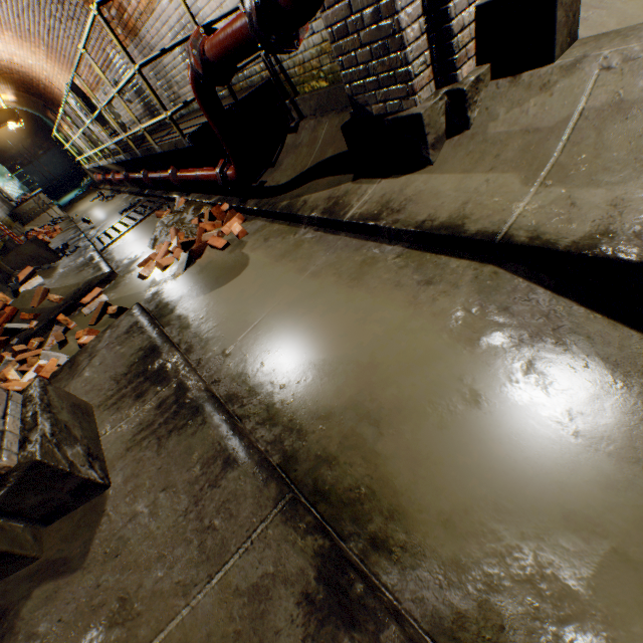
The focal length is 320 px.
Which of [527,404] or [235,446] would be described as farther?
[235,446]

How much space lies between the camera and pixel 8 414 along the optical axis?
1.72 metres

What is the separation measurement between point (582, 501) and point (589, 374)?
53 centimetres

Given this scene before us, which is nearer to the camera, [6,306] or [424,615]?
[424,615]

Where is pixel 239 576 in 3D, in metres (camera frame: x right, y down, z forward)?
(-0.30, 0.94, 1.19)

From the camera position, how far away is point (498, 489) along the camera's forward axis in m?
1.26

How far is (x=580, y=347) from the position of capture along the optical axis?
1475 mm

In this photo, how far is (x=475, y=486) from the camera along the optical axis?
1.28m

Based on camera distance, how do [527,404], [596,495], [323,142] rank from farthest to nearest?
[323,142]
[527,404]
[596,495]

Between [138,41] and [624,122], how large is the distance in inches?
293

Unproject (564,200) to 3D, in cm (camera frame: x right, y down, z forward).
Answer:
(131, -65, 174)

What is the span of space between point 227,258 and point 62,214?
40.1 ft

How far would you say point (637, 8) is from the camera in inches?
91.5

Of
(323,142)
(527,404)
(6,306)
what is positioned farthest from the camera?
(6,306)

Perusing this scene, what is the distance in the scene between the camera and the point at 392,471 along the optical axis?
139 centimetres

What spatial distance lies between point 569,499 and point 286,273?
7.35 feet

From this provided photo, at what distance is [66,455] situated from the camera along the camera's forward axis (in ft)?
5.29

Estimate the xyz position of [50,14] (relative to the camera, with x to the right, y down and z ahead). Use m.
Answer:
(-5.86, -6.64, 6.95)

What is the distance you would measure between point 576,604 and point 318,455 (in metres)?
1.01

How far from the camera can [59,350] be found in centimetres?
378

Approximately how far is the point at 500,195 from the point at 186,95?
6406 millimetres

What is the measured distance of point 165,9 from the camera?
4.59m

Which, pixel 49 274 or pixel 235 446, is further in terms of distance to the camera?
pixel 49 274
